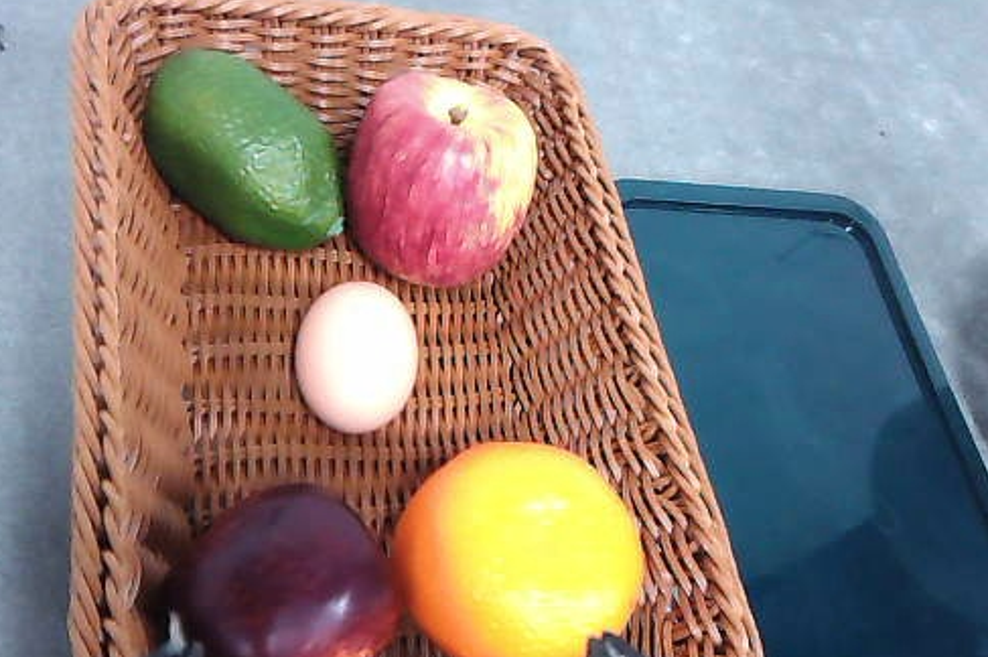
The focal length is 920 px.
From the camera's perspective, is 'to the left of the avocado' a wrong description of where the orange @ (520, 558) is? yes
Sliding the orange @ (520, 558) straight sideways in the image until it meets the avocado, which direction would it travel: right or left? left
